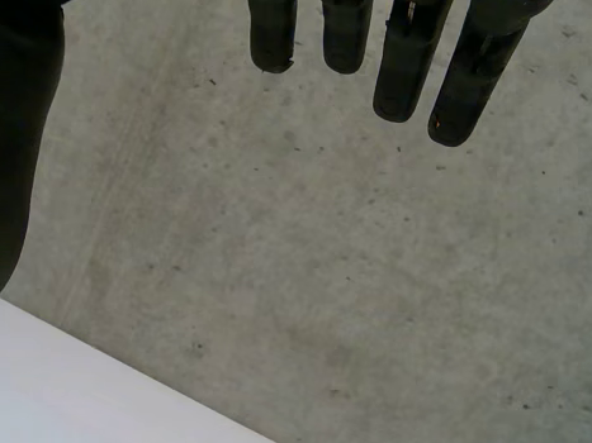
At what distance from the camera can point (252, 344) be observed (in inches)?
27.67

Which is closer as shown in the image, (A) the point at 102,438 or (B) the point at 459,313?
(A) the point at 102,438

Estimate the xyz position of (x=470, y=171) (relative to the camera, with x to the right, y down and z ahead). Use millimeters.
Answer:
(221, -63, 662)

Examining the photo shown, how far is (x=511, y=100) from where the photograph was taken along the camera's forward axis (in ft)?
2.134

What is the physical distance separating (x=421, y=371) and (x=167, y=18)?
0.592 m

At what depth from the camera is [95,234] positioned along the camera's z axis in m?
0.708

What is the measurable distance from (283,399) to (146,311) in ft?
0.771

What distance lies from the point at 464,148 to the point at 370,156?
0.381 feet

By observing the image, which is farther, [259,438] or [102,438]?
[259,438]

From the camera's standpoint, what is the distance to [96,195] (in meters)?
0.704

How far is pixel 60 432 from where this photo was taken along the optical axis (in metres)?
0.513

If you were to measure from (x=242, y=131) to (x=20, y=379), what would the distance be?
42.2 centimetres

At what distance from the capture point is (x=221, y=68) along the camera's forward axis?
2.218 feet

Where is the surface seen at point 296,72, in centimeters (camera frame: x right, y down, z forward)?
(-0.1, -19.5, 66.9)

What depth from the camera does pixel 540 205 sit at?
65.9cm

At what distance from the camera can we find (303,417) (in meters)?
0.705

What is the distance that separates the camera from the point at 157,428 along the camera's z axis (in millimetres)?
606

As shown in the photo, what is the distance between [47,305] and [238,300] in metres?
0.298

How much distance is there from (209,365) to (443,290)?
341mm

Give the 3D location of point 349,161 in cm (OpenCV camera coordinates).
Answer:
(6.9, -7.9, 67.3)
